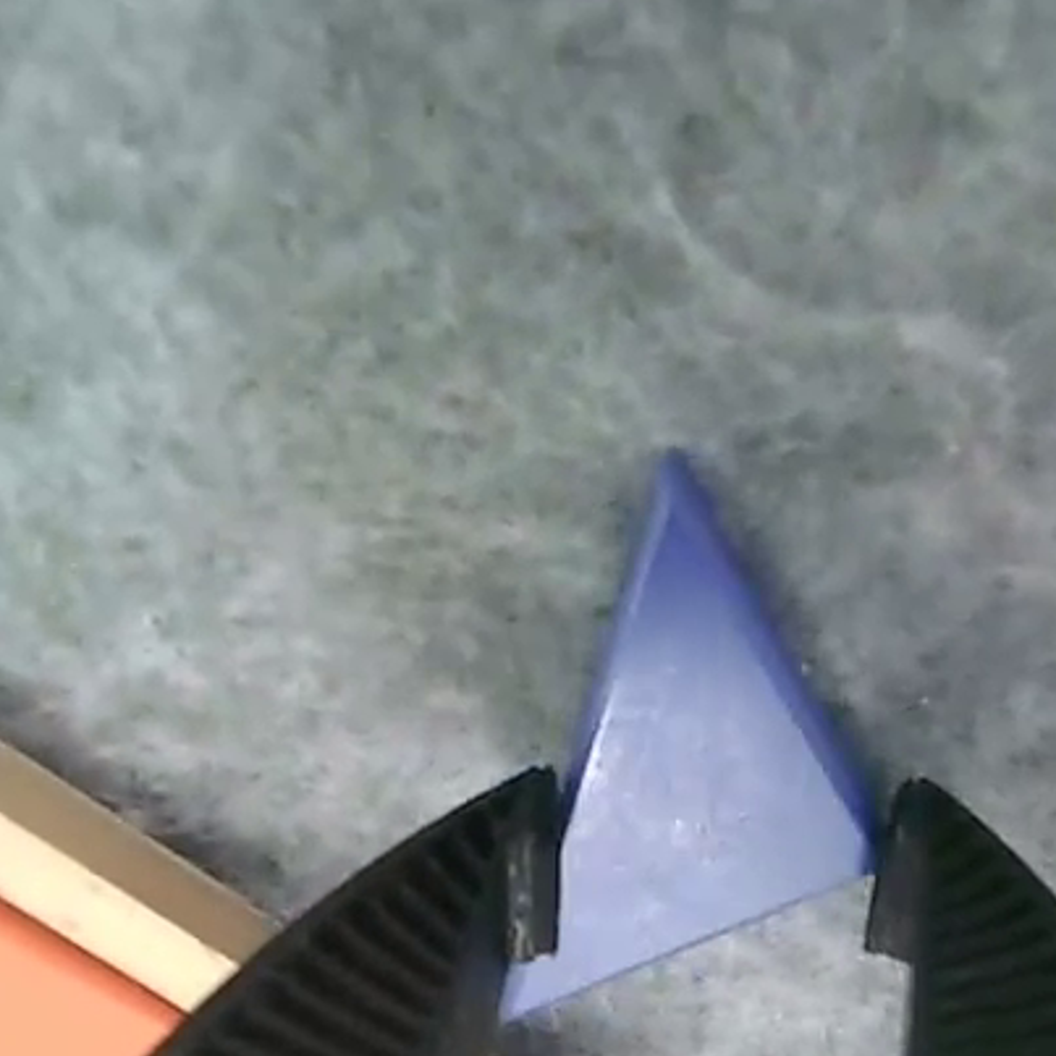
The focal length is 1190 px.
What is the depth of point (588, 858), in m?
0.121
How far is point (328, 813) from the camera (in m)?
0.131
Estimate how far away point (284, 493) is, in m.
0.116
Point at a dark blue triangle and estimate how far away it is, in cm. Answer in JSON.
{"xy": [719, 797], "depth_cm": 11.7}
